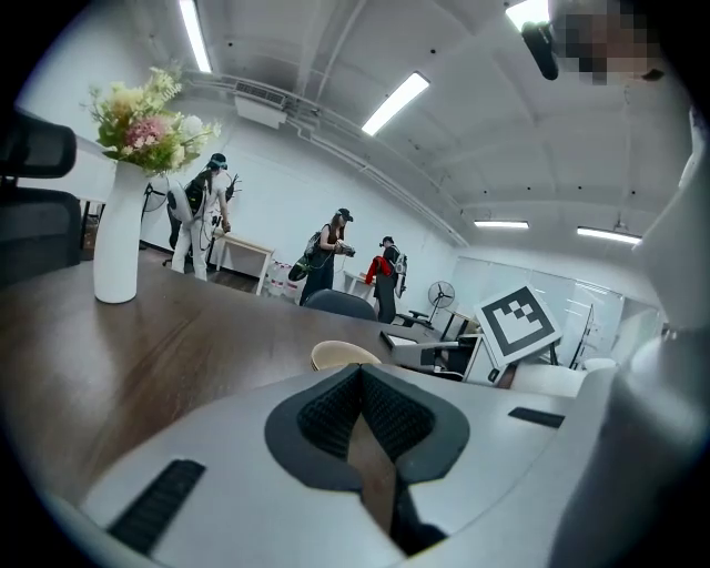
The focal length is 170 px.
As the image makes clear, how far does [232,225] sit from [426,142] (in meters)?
3.809

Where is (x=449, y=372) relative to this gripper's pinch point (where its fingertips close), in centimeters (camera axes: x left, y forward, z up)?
(-9.0, 4.0, -4.1)

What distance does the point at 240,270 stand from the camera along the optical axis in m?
2.623

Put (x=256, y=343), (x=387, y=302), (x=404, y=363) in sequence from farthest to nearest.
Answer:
1. (x=387, y=302)
2. (x=256, y=343)
3. (x=404, y=363)

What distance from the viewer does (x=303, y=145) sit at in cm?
253.3

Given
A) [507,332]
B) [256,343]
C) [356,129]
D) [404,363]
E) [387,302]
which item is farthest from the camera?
[356,129]

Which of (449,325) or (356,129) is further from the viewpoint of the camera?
(449,325)

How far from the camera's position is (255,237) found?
2612 millimetres

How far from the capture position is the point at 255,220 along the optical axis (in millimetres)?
2547

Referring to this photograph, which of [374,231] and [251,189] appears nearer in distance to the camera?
[251,189]

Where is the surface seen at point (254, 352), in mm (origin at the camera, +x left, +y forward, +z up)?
(167, 243, -116)

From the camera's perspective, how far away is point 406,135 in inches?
97.66

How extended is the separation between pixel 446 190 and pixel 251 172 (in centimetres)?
435.1

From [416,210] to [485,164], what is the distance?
1744 mm

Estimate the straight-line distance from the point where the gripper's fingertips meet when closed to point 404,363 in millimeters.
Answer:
107

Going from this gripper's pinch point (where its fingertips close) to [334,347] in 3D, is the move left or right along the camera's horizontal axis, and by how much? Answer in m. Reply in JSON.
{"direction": "left", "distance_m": 0.044}

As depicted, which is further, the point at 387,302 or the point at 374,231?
the point at 374,231

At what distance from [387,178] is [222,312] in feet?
10.694

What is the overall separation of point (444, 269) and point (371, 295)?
8.348ft

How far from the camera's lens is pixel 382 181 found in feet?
9.600

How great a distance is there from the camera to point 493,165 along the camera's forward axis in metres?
2.207

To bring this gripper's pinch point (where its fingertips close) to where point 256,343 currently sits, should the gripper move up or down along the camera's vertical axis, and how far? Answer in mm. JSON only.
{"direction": "down", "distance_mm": 57}

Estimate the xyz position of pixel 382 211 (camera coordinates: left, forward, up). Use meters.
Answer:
(-0.578, 3.463, 1.545)

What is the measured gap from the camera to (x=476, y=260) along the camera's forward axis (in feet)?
13.313

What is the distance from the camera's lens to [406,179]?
332.3 cm

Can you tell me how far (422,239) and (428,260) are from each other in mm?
619

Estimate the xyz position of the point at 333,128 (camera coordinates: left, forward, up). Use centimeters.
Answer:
(39.1, 233.4, 272.8)
